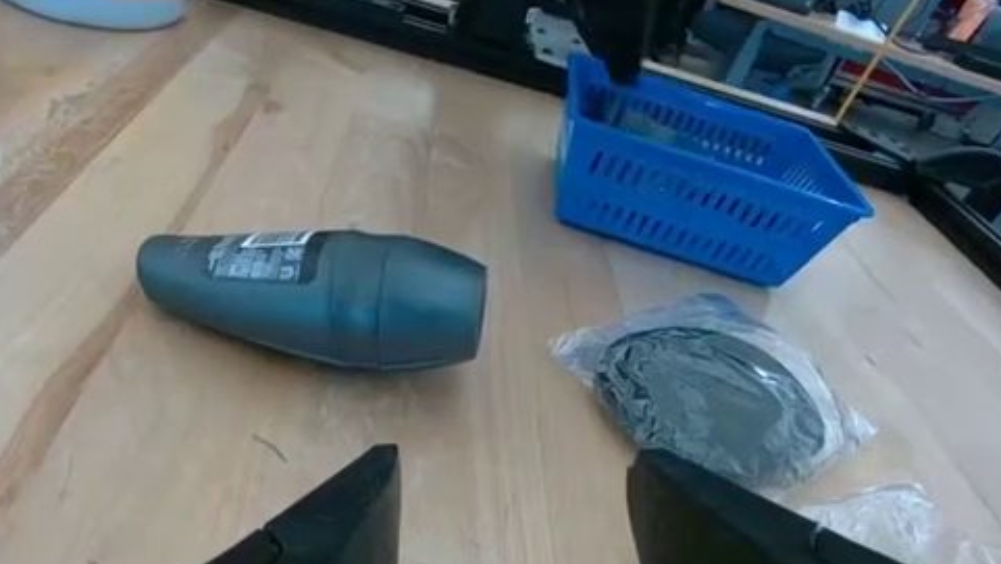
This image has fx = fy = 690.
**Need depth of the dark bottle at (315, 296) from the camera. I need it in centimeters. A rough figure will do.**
About 20 centimeters.

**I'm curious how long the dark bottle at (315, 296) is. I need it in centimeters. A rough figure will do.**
My estimate is 10 centimeters.

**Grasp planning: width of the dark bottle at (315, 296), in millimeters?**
roughly 38 millimeters

